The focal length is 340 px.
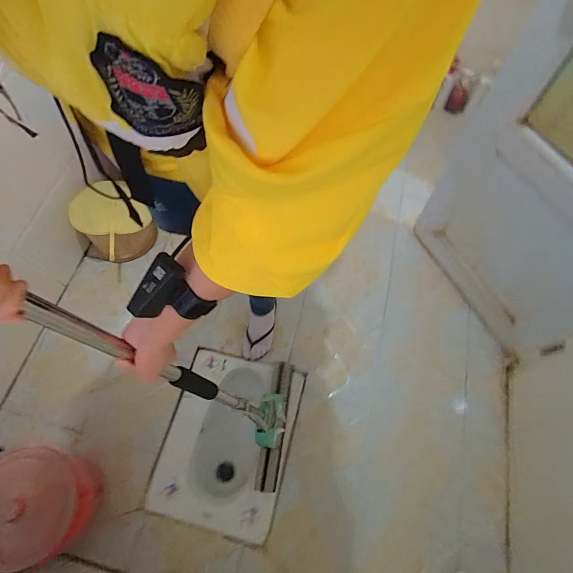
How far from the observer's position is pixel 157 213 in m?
0.724

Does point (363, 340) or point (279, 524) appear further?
point (363, 340)

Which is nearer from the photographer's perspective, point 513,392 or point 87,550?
point 87,550

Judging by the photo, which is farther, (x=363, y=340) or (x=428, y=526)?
(x=363, y=340)

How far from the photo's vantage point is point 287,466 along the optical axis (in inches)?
41.90

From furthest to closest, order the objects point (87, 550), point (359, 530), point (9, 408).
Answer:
point (9, 408) > point (359, 530) > point (87, 550)

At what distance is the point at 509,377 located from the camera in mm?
1061

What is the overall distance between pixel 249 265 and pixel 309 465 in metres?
0.955

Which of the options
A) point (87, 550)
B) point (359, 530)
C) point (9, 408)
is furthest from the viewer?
point (9, 408)

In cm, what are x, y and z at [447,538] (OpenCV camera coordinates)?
(43.9, 68.6, 91.1)

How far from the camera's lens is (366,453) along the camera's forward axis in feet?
3.440

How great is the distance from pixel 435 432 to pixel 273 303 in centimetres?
66.4

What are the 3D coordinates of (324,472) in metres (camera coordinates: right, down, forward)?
(0.119, 0.582, 1.049)

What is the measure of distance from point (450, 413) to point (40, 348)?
140.7cm

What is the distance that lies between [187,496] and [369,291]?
89.0 centimetres

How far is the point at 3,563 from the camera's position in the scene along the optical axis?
0.743 m

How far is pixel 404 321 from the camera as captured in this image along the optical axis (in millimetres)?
1223

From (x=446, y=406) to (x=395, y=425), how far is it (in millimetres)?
186

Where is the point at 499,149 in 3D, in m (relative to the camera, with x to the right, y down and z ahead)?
(0.535, -0.343, 0.849)

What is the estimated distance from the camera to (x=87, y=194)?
111.5 cm

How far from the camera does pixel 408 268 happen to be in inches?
50.46

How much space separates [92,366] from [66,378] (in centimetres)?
9.8

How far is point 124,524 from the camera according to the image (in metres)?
0.953
